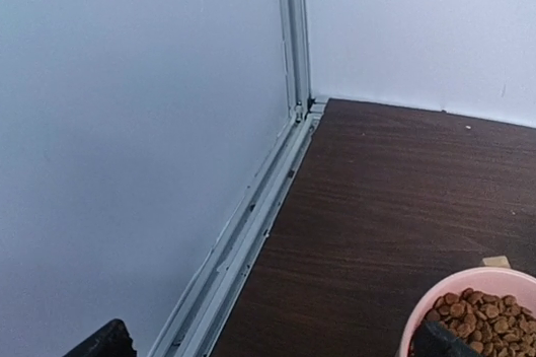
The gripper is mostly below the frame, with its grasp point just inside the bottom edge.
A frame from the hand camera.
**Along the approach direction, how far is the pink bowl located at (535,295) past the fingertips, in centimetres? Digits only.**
5.3

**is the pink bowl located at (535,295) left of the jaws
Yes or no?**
No

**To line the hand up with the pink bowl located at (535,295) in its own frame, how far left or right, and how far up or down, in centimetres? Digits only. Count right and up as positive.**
16.8, -5.4

